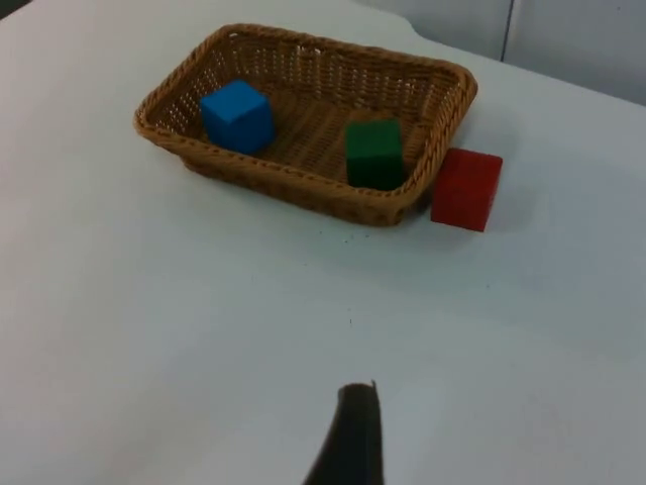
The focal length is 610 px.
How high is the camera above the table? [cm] 42.9
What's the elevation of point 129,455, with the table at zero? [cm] 0.0
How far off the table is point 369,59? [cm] 6.0
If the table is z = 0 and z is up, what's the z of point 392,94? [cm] 3.2
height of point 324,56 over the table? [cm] 5.3
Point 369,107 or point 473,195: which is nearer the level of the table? point 369,107
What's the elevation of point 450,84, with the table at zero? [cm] 5.5
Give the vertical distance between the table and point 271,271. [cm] 0.0
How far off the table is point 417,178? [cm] 6.5
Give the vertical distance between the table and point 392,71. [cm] 5.3
